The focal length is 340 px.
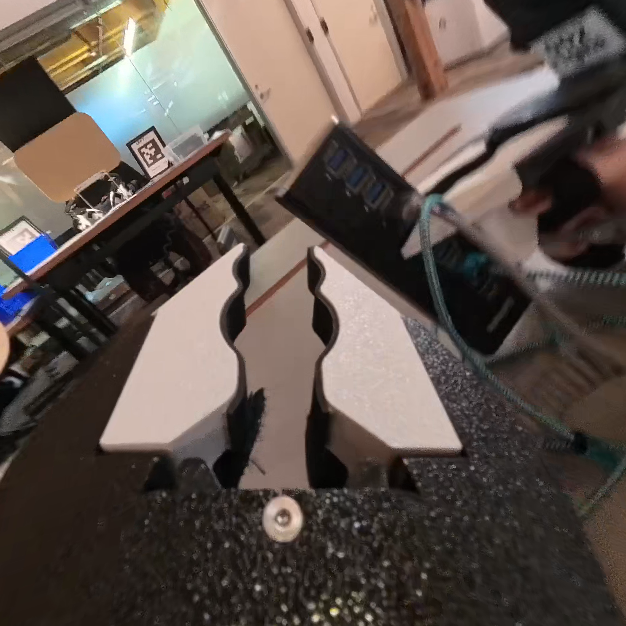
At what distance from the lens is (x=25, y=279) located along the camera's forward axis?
1211 millimetres

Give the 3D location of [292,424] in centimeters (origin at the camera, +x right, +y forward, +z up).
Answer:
(-2.0, 28.7, -9.0)

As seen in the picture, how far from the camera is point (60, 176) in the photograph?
1233 millimetres

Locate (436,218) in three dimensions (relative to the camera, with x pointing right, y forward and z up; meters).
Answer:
(0.063, 0.180, 0.050)

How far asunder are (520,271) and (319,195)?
0.12m

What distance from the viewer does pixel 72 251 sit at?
1320mm

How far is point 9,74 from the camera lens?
0.95 meters

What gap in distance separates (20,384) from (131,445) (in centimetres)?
262.1

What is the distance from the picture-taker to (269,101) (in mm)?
3705

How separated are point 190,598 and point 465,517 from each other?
1.65 inches

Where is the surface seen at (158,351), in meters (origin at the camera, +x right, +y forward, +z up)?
(-0.038, 0.080, -0.009)

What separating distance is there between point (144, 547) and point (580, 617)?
5.8 cm

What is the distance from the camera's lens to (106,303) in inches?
138.65

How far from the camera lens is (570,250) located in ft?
0.75

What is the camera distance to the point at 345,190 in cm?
17.3

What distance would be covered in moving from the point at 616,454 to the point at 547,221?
4.63 inches

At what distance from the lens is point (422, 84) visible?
3223mm
